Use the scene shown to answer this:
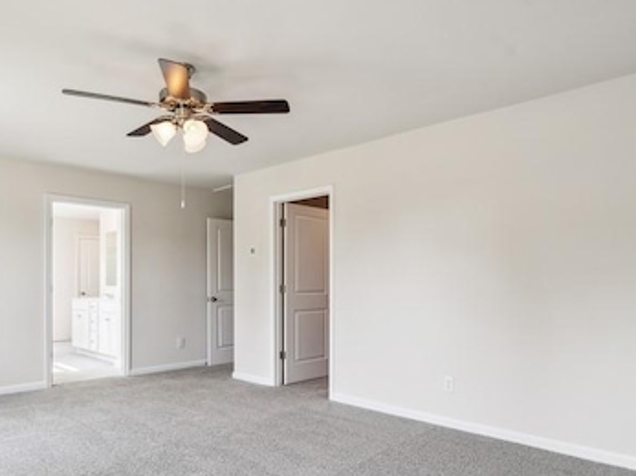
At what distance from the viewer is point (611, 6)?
2451 mm

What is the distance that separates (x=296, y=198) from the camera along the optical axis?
5.40 metres

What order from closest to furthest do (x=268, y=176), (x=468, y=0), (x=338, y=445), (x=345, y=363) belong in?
(x=468, y=0) → (x=338, y=445) → (x=345, y=363) → (x=268, y=176)

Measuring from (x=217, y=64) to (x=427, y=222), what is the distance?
6.86ft

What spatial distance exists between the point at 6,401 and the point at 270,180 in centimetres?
345

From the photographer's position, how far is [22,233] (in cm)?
513

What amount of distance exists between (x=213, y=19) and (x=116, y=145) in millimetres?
2580

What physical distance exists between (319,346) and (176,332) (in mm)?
1943

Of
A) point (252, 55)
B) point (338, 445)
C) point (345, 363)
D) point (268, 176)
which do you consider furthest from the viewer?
point (268, 176)

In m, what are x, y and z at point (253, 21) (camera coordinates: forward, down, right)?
(2.54, -1.05, -0.32)

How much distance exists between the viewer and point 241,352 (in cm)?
582

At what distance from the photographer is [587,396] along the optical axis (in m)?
3.20

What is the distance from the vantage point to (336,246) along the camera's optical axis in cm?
483

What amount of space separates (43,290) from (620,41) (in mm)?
5409

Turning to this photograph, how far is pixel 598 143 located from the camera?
10.8ft

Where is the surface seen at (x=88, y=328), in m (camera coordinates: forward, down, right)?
(7.42, 1.41, -3.51)

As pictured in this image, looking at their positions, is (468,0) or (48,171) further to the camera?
(48,171)

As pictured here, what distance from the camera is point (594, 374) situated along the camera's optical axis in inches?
125

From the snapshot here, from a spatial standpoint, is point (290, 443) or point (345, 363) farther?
point (345, 363)

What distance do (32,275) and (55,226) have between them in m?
3.95

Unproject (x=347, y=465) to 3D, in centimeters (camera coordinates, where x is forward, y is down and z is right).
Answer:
(305, 147, 19)

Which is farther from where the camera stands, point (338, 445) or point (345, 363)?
point (345, 363)

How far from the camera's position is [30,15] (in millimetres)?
2478
